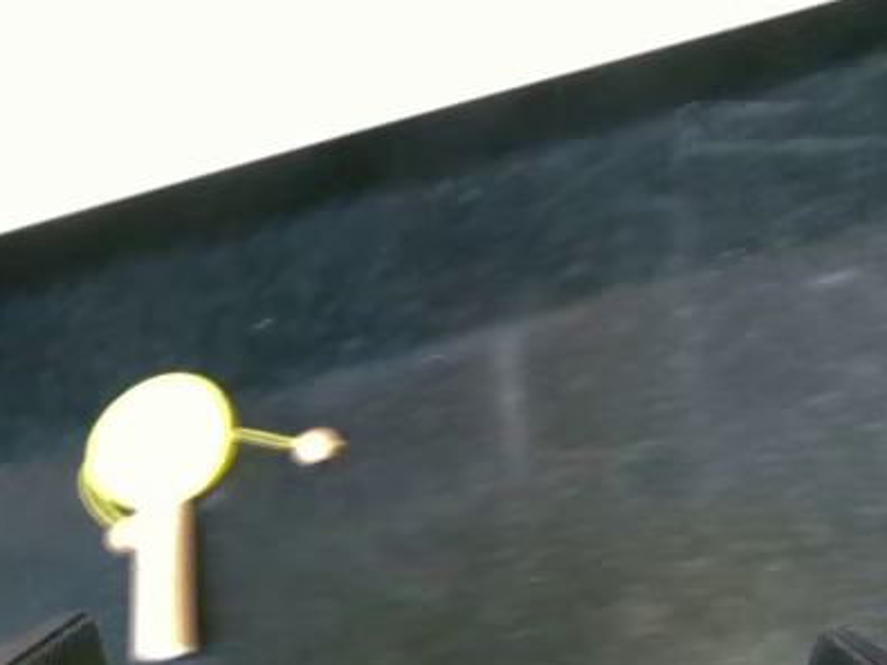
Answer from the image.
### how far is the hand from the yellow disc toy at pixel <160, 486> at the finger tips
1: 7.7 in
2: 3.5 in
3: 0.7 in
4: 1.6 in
1

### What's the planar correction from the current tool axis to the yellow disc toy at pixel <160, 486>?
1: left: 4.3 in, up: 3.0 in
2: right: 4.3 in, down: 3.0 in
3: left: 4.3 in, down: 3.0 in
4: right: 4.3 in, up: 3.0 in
3

